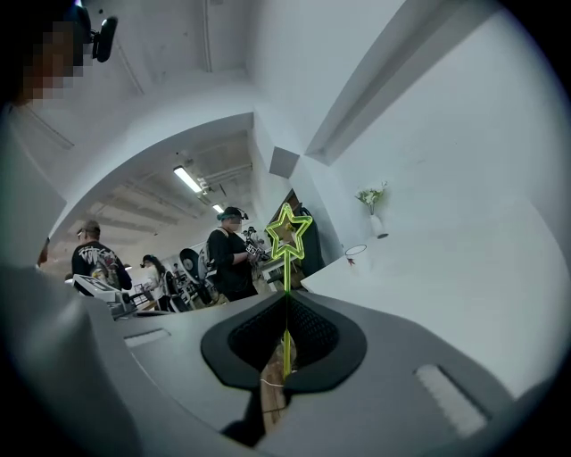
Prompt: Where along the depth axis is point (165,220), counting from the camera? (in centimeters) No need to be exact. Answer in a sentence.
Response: From the viewpoint of this photo, point (165,220) is 423 centimeters away.

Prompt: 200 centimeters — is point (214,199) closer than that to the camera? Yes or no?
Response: No

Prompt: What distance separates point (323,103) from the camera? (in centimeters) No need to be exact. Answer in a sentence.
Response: The estimated depth of point (323,103) from the camera is 54 centimeters.

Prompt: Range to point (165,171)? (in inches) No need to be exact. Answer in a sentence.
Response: In this image, the depth of point (165,171) is roughly 92 inches.

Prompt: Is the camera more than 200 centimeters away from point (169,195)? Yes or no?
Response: Yes

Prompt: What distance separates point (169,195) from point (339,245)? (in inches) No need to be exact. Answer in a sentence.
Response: Taking depth into account, point (169,195) and point (339,245) are 180 inches apart.

